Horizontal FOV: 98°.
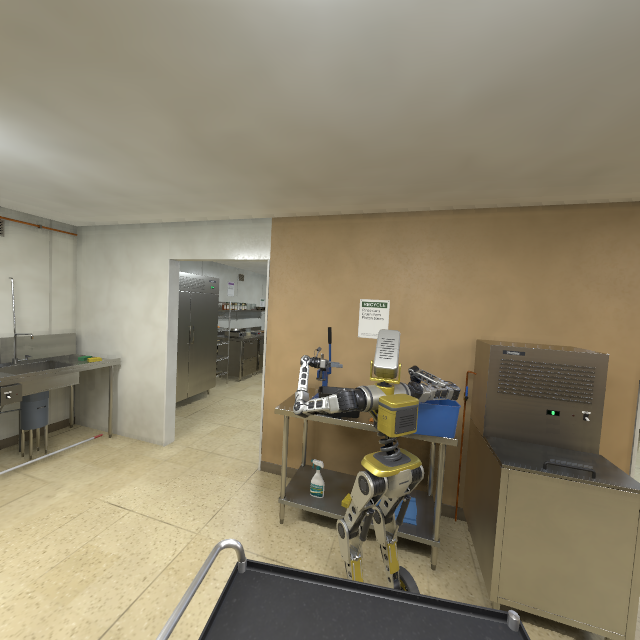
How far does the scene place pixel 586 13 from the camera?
73.2 cm

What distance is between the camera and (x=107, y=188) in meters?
2.113

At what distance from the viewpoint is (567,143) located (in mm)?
1275

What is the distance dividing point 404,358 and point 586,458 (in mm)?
1176

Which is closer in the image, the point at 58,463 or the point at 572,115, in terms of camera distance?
the point at 572,115

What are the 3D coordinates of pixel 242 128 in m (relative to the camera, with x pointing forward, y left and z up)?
(1.295, 0.361, 0.893)

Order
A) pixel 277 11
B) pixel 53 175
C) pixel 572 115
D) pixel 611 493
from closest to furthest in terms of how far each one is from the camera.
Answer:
pixel 277 11 → pixel 572 115 → pixel 611 493 → pixel 53 175

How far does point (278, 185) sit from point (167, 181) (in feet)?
2.549

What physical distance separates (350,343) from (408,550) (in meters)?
1.508

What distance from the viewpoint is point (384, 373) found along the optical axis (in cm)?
141.9

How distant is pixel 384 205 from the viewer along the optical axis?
7.063 ft

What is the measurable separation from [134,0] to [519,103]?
1.298 metres

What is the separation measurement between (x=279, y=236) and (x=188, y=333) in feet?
8.035

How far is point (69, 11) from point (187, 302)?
358.8cm

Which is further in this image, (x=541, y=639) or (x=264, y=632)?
(x=541, y=639)

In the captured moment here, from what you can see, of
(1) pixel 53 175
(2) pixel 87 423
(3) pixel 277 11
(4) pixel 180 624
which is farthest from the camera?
(2) pixel 87 423

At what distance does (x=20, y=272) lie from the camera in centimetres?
289.3

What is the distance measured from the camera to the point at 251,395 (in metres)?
4.906

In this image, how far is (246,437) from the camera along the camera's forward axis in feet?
11.053

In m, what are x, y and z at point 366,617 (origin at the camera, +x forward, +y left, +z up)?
(0.706, -0.118, -0.756)

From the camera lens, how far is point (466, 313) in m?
2.153

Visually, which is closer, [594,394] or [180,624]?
[180,624]

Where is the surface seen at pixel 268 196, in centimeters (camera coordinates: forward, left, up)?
(209.9, 38.9, 93.3)
